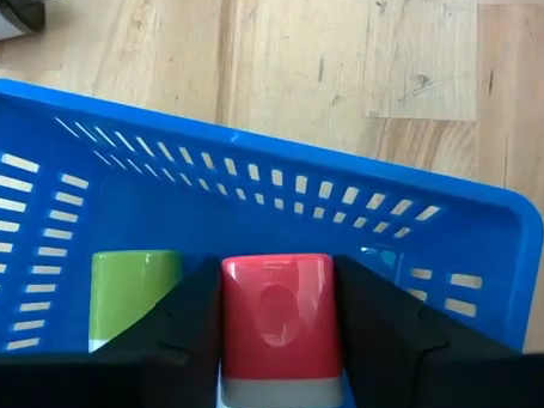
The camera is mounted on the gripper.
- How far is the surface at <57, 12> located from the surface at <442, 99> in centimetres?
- about 16.9cm
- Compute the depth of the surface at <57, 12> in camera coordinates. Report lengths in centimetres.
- about 16.7cm
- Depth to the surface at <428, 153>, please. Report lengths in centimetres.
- about 14.8cm
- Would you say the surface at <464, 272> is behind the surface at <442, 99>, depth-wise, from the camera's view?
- nope
